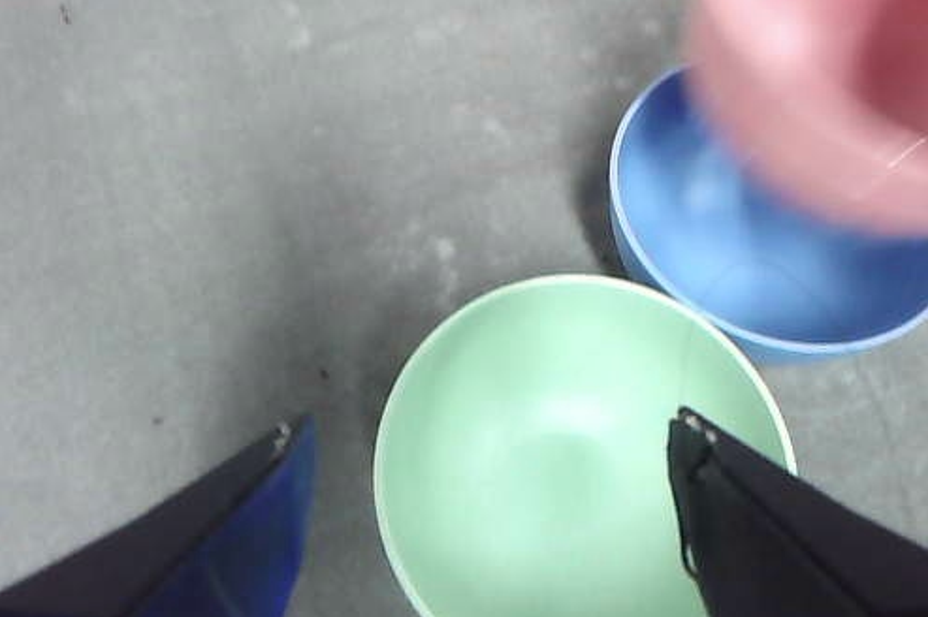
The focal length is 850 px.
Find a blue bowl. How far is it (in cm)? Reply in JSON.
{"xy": [800, 288], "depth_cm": 40.8}
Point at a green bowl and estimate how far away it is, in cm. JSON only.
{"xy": [524, 505], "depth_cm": 35.7}
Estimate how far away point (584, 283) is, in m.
0.339
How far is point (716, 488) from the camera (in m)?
0.111
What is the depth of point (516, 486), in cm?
36.1
